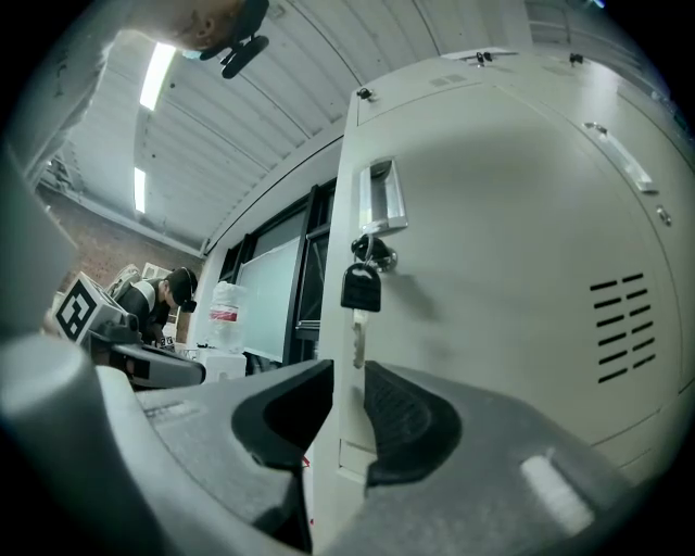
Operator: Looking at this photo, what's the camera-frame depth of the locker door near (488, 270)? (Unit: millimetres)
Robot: 89 millimetres
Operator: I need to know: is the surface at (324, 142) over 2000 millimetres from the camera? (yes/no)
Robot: no
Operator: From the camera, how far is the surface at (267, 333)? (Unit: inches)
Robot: 60.0 inches
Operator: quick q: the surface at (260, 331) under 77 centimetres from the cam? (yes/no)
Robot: no
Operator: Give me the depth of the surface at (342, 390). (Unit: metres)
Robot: 0.118 metres
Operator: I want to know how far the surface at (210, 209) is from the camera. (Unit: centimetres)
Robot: 232.2 centimetres
